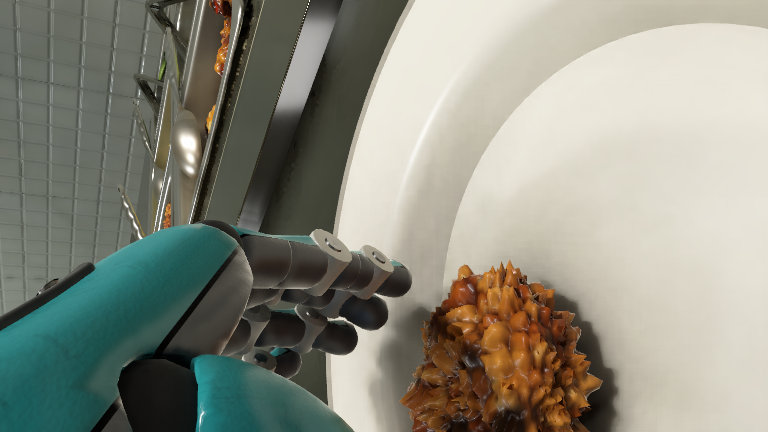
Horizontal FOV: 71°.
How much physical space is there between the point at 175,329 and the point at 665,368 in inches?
3.13

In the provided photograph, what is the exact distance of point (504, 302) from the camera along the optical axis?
0.104 metres

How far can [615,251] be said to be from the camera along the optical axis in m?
0.103

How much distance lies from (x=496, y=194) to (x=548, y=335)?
0.155 feet

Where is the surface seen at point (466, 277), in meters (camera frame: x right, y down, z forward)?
(0.018, 0.014, 0.120)

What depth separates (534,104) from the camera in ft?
0.417

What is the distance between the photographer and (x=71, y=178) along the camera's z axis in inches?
92.57

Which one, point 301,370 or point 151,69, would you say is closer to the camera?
point 301,370

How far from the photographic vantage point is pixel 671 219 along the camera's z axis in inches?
3.69

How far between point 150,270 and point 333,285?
0.053 meters

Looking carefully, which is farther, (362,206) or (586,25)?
(362,206)

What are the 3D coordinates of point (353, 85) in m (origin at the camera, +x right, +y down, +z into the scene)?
(-0.014, -0.058, 0.240)

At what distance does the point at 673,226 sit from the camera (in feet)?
0.306

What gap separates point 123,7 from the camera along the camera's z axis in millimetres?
1892

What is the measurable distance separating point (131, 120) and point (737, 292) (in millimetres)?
2440

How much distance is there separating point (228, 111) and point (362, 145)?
29.2 centimetres

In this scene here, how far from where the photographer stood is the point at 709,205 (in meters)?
0.088

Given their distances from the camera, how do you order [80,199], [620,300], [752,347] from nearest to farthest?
[752,347], [620,300], [80,199]

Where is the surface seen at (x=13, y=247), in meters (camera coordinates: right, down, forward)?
(-1.760, 0.150, 2.547)

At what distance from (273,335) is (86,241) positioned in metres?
2.896

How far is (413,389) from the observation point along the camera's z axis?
12.9 centimetres

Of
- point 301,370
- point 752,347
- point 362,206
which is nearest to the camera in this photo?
point 752,347

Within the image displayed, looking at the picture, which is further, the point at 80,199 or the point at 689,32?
the point at 80,199
